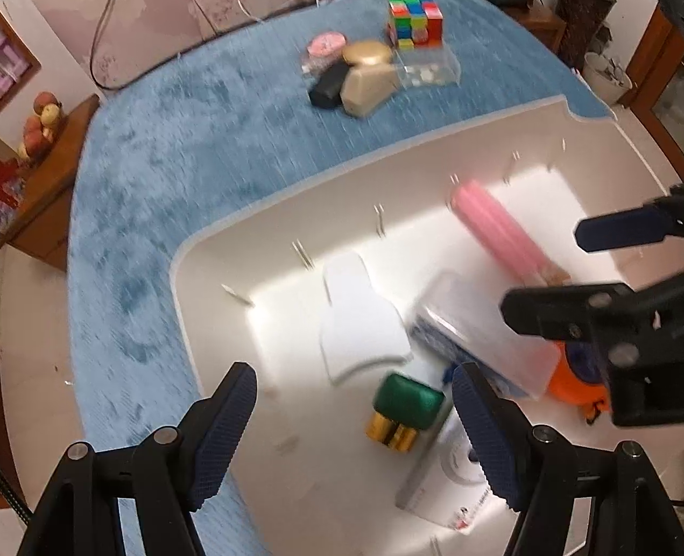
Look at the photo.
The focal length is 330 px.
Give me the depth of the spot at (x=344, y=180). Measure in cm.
17.5 cm.
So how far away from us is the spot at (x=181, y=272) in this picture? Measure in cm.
16.6 cm.
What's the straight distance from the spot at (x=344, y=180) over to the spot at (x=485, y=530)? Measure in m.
0.241 m.
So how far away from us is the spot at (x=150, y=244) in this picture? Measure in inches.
10.8 in.
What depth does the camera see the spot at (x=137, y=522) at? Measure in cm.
19.4 cm.
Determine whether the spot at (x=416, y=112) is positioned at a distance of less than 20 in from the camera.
Yes.
